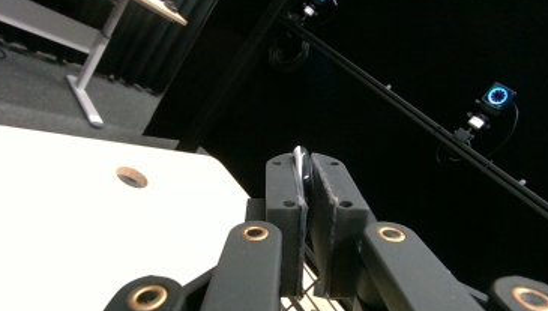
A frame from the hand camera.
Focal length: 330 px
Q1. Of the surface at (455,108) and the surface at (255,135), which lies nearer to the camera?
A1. It looks like the surface at (455,108) is nearer.

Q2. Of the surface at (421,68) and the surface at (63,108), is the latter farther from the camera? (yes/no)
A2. Yes.

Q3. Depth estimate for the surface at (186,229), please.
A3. Estimated at 0.5 m.

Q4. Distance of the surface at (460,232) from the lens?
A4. The depth is 1.1 m.

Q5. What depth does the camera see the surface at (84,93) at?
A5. The camera is 1.9 m from the surface at (84,93).

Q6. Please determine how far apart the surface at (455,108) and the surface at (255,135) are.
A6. 0.9 m

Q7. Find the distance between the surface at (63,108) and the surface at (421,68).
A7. Best guess: 1.7 m.

